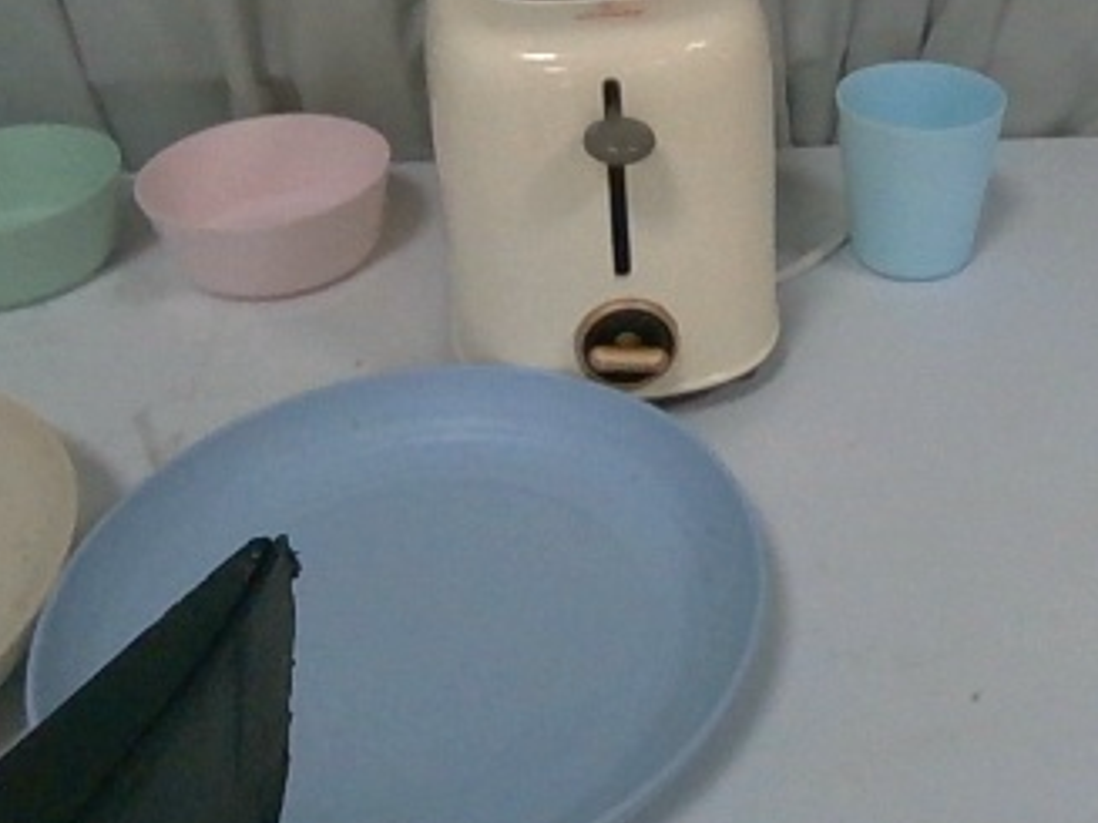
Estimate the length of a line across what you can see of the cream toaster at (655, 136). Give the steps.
Actual span ≈ 12.8 cm
Edges: (436, 141), (775, 134)
Span in pixels = √((775 − 436)² + (141 − 134)²) = 339 px
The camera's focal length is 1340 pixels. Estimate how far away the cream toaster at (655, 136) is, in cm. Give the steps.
Distance from the camera = focal length × actual span ÷ span in pixels = 1340 × 12.8 ÷ 339 = 50.6 cm
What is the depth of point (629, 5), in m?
0.48
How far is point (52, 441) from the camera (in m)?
0.49
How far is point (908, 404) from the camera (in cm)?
55.2
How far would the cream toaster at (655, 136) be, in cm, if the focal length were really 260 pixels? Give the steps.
Distance from the camera = focal length × actual span ÷ span in pixels = 260 × 12.8 ÷ 339 = 9.8 cm
